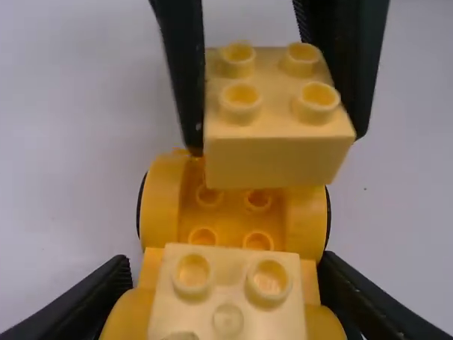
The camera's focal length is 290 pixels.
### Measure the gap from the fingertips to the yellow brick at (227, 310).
The separation between the fingertips and the yellow brick at (227, 310) measures 3.6 centimeters.

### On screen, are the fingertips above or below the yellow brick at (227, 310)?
The fingertips appear above the yellow brick at (227, 310) in the camera image.

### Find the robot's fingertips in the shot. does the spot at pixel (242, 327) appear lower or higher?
In the shot, the spot at pixel (242, 327) appears lower than the robot's fingertips.

